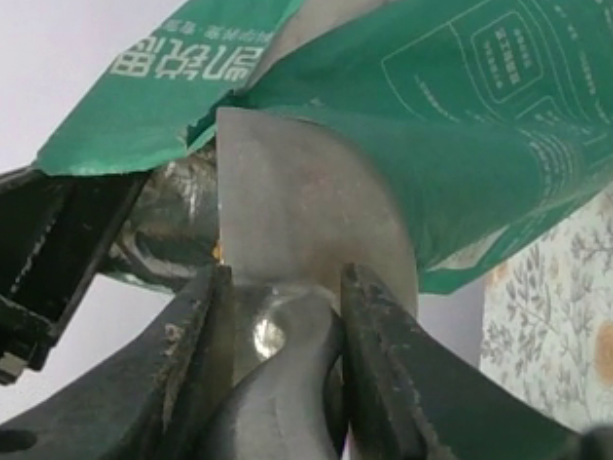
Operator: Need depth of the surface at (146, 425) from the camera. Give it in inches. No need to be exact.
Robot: 3 in
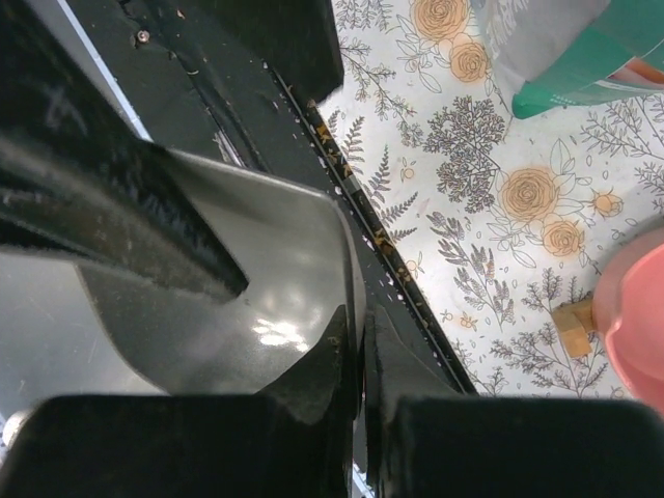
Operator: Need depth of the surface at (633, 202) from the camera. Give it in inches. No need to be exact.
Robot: 12 in
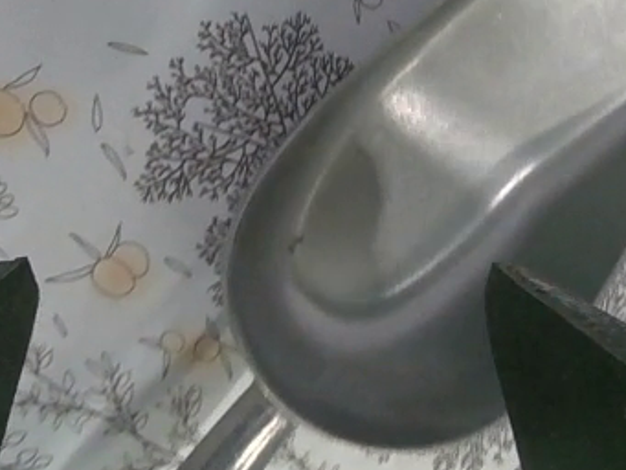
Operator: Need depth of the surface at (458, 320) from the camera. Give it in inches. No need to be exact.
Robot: 7 in
